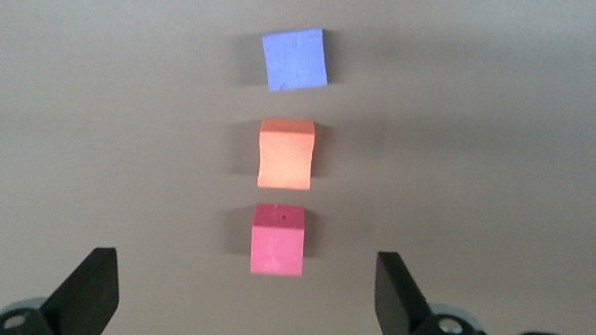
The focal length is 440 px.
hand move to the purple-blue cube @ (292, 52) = right 28 millimetres, up 97 millimetres and forward 299 millimetres
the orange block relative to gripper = right 21 millimetres, up 4 millimetres and forward 310 millimetres
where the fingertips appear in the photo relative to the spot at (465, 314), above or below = above
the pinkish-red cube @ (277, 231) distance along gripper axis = 325 millimetres
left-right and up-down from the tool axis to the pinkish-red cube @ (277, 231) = right 13 millimetres and down 103 millimetres
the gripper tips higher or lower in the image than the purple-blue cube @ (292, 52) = lower
